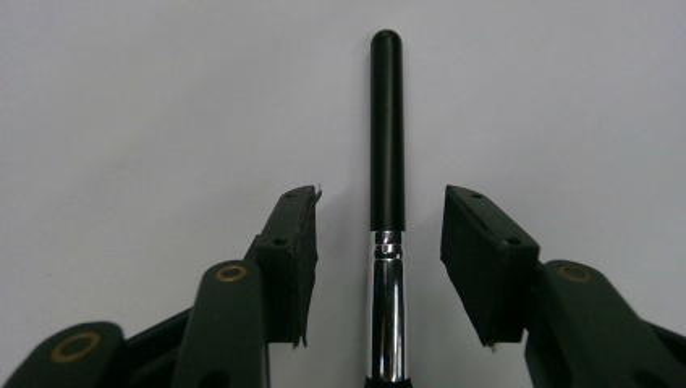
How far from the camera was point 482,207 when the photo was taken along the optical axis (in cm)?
8.3

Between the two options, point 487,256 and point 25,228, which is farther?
point 25,228

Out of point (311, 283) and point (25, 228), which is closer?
point (311, 283)

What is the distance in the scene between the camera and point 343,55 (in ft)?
0.446

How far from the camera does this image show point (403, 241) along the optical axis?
11.5 centimetres

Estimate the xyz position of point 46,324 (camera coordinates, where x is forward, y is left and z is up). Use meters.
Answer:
(0.123, 0.105, -0.046)

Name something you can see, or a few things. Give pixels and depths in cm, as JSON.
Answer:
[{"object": "makeup brush", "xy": [387, 122], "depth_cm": 11.9}]

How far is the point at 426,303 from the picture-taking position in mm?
121

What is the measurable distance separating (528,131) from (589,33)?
48 mm

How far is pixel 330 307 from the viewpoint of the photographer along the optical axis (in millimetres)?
121

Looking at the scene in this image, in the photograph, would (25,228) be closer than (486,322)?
No

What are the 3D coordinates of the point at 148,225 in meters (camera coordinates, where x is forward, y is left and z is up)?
(0.128, 0.071, -0.011)

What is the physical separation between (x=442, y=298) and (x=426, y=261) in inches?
0.54

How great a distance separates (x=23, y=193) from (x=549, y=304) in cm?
17.2

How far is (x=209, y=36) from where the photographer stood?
0.139m

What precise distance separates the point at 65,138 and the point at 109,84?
0.026m

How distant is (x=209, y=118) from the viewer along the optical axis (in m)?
0.133

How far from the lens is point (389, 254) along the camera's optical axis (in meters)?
0.112
